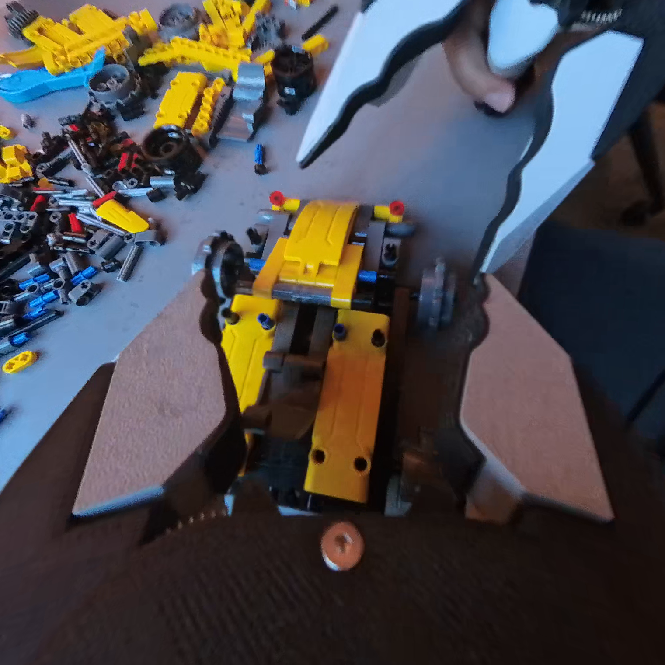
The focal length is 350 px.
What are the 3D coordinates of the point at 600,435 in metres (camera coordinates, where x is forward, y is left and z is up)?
(0.069, -0.053, -0.020)

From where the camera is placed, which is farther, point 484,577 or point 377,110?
point 377,110

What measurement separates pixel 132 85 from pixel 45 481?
297mm

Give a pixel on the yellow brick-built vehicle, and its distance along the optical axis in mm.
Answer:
(317, 316), 156 mm

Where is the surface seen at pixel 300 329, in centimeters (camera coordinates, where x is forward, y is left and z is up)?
(15.6, 1.3, 0.3)

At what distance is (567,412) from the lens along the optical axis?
7.4 centimetres

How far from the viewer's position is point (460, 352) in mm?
182

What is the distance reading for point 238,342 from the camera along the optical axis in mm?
155

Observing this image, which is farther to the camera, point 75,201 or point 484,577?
point 75,201

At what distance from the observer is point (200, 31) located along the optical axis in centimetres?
24.6

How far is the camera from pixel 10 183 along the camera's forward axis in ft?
0.782

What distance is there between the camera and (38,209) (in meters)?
0.230

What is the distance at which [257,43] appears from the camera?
26.4 cm

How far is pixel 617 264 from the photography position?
0.290 metres

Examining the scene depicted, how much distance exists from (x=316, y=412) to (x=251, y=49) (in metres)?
0.288

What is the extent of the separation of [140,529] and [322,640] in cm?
3.2

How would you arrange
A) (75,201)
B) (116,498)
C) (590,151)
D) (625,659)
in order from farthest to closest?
(75,201) → (590,151) → (116,498) → (625,659)

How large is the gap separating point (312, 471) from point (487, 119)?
0.243 metres
